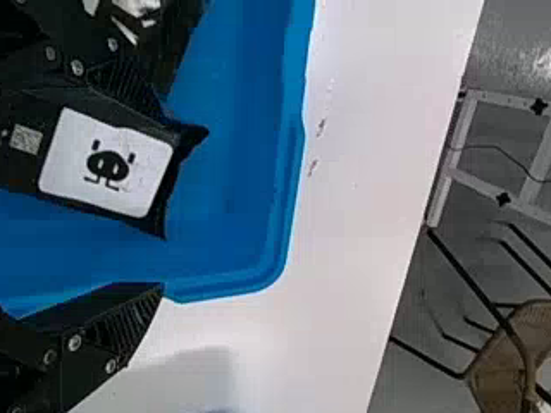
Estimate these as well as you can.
How far away does the spot at pixel (24, 136) sit from the point where this was shot? -> about 22.1 cm
Which is further off, the spot at pixel (302, 315) or the spot at pixel (12, 200)? -> the spot at pixel (302, 315)
how far away is the spot at pixel (512, 112) from the camera in this shot -> about 142.1 cm
